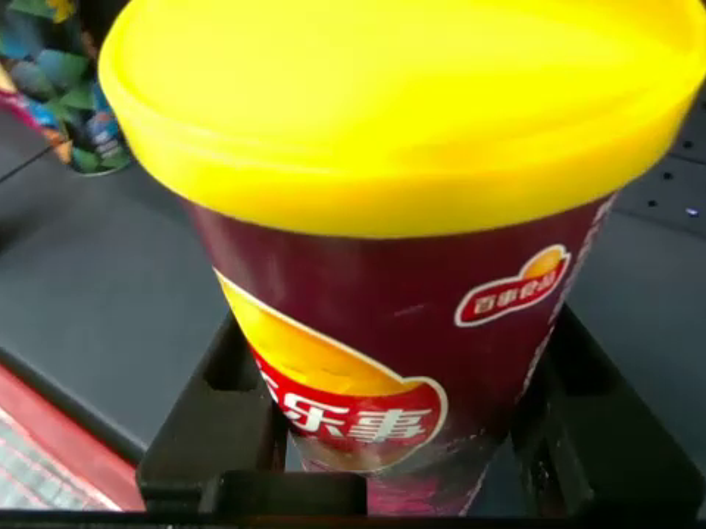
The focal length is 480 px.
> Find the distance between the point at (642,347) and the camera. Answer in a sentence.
The picture puts the point at (642,347) at a depth of 27.4 centimeters.
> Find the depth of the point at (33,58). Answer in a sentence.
Along the camera's viewing axis, the point at (33,58) is 33.1 centimeters out.
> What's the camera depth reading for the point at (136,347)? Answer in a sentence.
From the look of it, the point at (136,347) is 29.2 centimeters from the camera.
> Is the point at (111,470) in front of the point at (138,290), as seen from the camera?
Yep.
